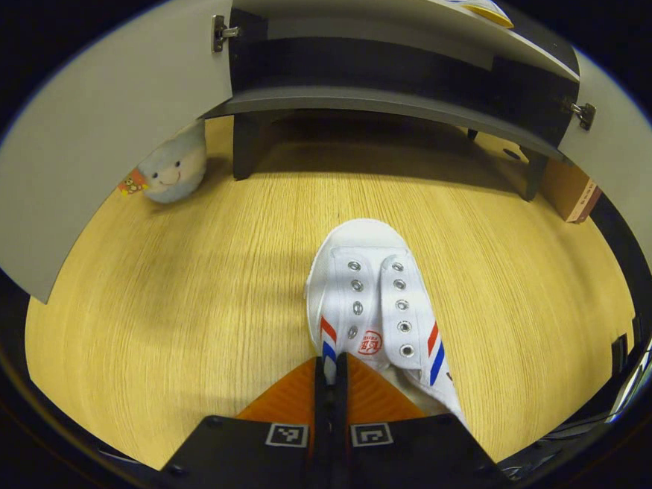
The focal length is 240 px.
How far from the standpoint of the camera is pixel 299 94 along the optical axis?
0.201 m

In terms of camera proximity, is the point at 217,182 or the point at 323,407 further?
the point at 217,182

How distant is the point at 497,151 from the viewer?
427 mm

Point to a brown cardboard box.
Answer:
(568,195)

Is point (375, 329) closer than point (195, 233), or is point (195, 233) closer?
point (375, 329)

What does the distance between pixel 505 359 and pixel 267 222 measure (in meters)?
0.290

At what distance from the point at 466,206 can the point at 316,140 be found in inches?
10.62

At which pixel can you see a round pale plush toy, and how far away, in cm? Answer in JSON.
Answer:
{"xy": [173, 169], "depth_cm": 22.6}

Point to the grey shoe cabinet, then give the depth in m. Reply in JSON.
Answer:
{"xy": [375, 106], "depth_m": 0.199}

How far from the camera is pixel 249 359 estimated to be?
15.7 centimetres

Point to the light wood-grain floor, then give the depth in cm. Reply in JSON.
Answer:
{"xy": [188, 296], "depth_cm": 19.0}

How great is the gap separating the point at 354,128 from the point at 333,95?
0.785ft

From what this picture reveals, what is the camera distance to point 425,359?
0.371 feet

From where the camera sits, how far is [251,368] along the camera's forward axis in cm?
15.2

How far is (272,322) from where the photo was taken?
0.589 feet

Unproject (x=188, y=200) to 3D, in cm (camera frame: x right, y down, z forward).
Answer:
(-18.5, -6.9, 27.7)

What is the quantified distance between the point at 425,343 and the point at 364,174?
25.9 centimetres

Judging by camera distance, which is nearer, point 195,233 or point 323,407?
point 323,407

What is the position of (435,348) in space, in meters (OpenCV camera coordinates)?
(0.065, 0.070, 0.118)

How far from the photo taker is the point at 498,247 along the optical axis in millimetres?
231

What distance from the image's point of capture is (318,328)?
141 millimetres
